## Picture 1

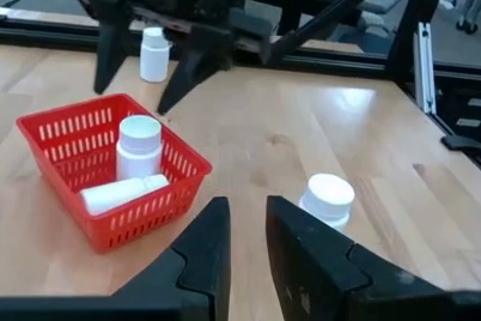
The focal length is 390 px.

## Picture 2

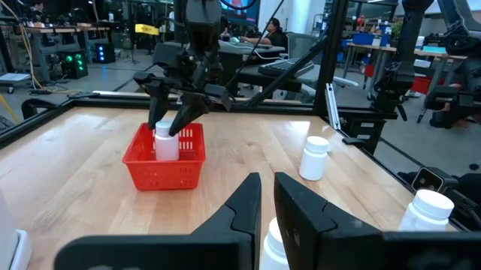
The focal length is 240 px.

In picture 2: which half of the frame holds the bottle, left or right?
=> right
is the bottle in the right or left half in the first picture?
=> left
